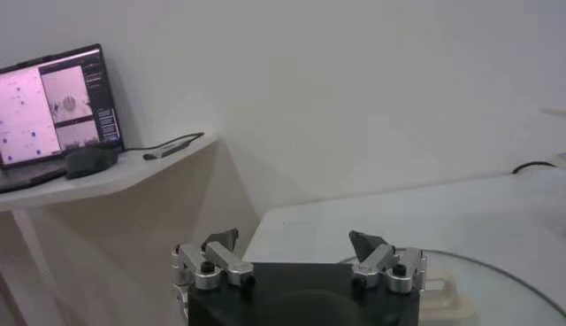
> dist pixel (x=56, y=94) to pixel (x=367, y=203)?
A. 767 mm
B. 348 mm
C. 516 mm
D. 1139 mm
A. 767 mm
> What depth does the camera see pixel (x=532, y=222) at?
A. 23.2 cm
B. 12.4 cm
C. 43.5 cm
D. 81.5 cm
C. 43.5 cm
